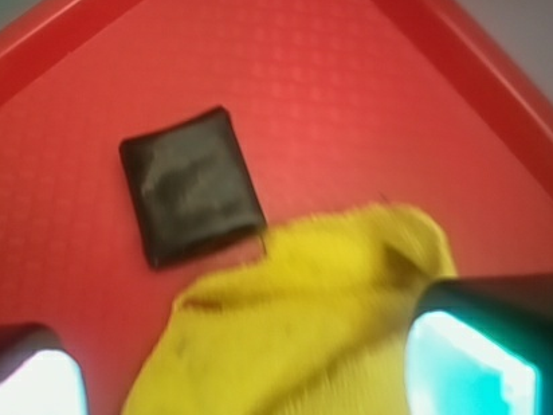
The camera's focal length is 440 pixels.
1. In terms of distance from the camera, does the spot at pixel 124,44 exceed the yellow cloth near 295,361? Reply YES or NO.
YES
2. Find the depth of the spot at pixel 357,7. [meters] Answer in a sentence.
The camera sees the spot at pixel 357,7 at a depth of 0.194 m.
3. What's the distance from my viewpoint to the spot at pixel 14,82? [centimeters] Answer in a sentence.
The camera is separated from the spot at pixel 14,82 by 16.4 cm.
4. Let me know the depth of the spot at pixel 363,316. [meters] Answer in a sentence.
Relative to the camera, the spot at pixel 363,316 sits at a depth of 0.148 m.
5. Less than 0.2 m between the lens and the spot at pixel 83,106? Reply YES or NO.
YES
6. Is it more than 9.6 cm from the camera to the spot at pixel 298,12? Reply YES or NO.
YES
